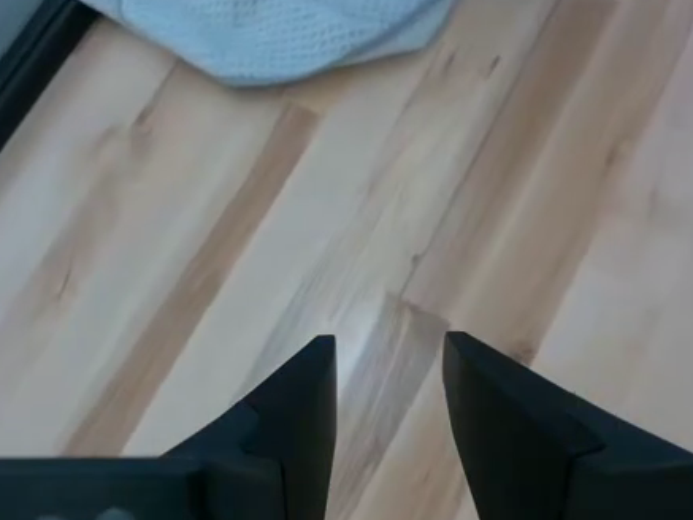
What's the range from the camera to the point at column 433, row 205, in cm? Approx. 29.7 cm
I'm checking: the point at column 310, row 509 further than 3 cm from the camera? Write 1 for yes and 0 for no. 1
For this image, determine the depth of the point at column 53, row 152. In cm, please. Approx. 37.4 cm
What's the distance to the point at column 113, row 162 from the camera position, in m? Approx. 0.359 m
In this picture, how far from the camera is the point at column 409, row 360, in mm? Approx. 273 mm
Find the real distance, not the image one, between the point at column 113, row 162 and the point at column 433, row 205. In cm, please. Approx. 22.6 cm
